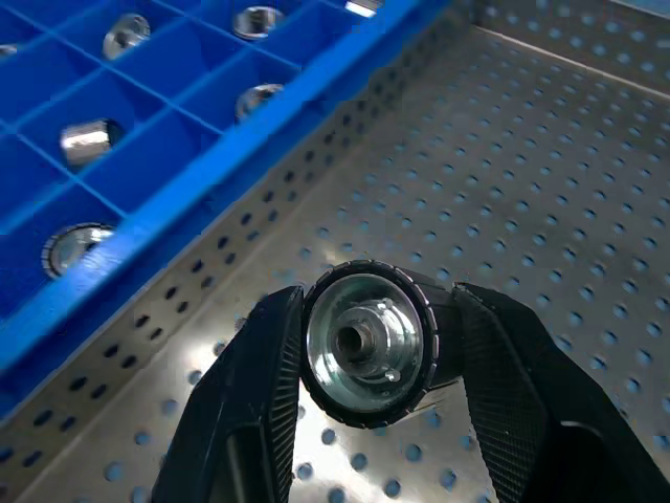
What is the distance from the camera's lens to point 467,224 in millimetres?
244

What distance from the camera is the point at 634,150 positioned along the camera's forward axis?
0.890 feet

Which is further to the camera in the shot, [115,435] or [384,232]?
[384,232]

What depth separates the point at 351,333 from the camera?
89mm

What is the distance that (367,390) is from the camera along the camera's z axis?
89 mm

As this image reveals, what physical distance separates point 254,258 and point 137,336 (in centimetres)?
7.4

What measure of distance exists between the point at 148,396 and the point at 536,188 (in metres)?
0.251

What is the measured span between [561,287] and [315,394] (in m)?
0.185

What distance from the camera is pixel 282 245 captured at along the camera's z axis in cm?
24.3

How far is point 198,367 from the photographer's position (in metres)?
0.209

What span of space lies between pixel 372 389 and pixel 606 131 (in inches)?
11.22

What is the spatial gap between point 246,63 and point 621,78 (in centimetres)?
27.3

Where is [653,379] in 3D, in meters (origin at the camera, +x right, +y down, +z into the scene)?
(0.159, 0.063, 0.201)

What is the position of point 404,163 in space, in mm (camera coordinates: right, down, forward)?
(49, -56, 269)

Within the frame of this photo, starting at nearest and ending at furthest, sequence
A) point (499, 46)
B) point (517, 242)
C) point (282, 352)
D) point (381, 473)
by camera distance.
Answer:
point (282, 352) → point (381, 473) → point (517, 242) → point (499, 46)

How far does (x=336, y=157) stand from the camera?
267 millimetres

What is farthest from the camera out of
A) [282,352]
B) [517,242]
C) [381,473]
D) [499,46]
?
[499,46]

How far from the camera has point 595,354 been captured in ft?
0.680

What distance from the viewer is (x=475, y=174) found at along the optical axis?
0.262 meters

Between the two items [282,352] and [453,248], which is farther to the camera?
[453,248]

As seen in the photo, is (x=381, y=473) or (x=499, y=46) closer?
(x=381, y=473)

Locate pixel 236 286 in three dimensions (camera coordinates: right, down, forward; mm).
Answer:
(-51, 20, 232)

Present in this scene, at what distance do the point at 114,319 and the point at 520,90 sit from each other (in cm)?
30.1
